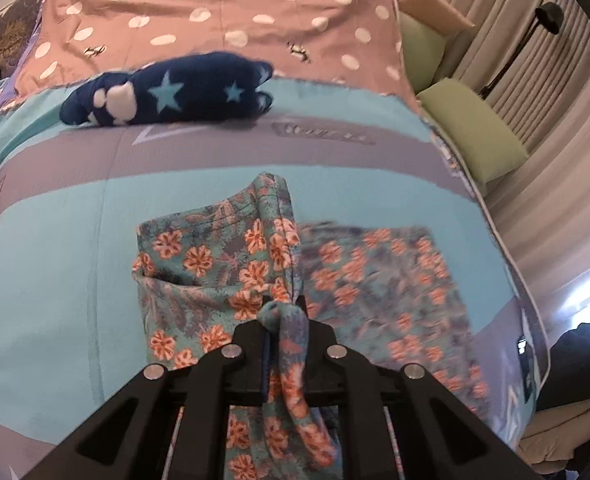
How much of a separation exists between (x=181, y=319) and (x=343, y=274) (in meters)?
0.144

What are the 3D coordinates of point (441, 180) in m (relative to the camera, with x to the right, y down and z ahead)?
(0.294, -0.118, 0.436)

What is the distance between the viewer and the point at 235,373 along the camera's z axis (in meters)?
0.069

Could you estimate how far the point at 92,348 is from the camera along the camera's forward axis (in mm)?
128

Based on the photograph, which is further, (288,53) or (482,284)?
(288,53)

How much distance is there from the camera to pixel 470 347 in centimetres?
21.3

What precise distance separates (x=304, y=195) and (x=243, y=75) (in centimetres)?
17.8

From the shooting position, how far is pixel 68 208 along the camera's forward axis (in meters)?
0.171

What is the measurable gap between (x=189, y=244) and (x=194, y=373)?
102 mm

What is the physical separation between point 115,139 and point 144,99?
0.072 meters

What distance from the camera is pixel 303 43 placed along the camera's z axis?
2.073 ft

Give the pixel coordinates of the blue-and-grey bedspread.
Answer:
(56,245)

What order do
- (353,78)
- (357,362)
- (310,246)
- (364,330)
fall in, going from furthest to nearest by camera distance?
(353,78) > (310,246) > (364,330) > (357,362)

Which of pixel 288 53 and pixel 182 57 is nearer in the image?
pixel 182 57

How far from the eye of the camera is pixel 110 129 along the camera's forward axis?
0.883 ft

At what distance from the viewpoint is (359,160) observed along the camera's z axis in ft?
1.088

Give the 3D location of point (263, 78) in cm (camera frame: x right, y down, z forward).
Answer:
(-4.8, -26.1, 34.8)

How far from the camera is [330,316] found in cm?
20.0
